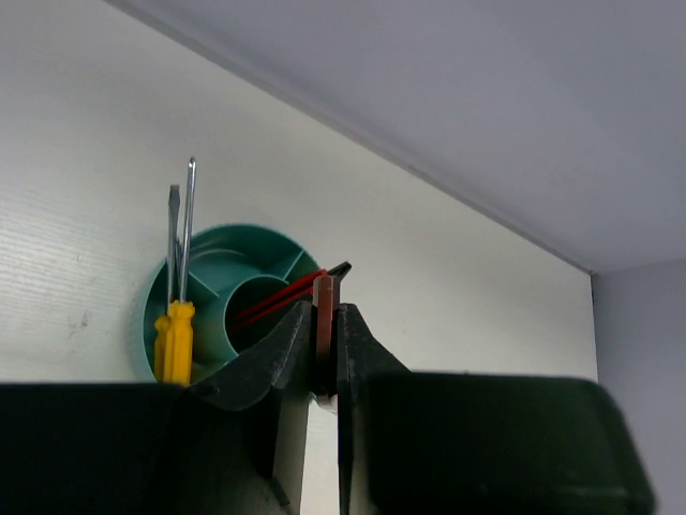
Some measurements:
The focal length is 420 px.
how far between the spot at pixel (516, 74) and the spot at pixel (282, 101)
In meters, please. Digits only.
0.251
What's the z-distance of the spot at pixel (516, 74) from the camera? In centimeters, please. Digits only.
42.4
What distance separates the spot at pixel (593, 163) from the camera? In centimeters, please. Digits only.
53.9
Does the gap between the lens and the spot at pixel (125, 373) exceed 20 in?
no
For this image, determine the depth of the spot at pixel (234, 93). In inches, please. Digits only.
17.4
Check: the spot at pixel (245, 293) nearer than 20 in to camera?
yes
